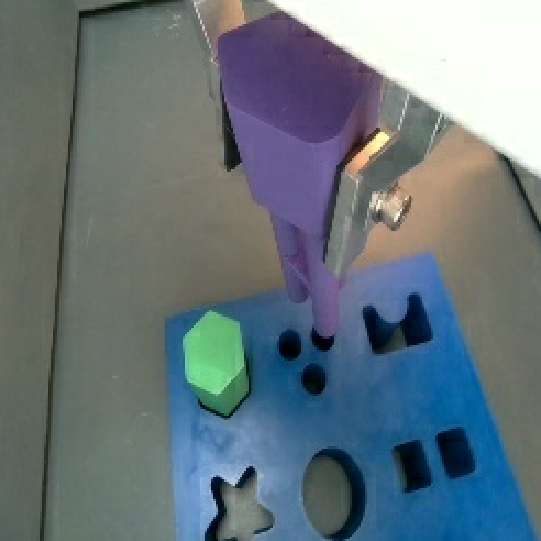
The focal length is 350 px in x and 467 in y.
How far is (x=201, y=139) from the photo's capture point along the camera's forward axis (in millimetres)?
407

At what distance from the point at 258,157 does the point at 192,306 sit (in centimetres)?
22.4

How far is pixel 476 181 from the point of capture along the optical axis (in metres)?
0.385

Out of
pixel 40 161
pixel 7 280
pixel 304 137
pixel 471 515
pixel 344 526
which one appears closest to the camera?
pixel 304 137

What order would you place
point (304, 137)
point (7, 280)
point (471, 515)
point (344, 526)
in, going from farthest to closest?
point (7, 280), point (344, 526), point (471, 515), point (304, 137)

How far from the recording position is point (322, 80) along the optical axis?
0.393ft

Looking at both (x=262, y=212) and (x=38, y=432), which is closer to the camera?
(x=38, y=432)

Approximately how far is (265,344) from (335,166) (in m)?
0.170

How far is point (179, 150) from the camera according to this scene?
0.401 metres

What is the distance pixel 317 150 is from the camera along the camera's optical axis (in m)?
0.111

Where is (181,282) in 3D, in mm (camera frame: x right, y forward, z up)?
(-89, 343, -9)

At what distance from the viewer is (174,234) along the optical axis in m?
0.362

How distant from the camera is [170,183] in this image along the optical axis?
385 millimetres

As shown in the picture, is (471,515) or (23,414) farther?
(23,414)

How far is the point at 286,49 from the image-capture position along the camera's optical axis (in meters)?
0.125

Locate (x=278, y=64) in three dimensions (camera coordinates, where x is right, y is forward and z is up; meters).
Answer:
(0.003, 0.124, 0.056)

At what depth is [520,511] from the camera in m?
0.229

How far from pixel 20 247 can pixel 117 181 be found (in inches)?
4.33

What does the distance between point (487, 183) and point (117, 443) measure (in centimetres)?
42.5

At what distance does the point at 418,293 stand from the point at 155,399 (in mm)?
236

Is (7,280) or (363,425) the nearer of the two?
(363,425)

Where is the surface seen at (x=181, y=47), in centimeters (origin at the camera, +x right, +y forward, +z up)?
(-12.2, 46.4, 22.9)

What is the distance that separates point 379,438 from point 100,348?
0.823ft
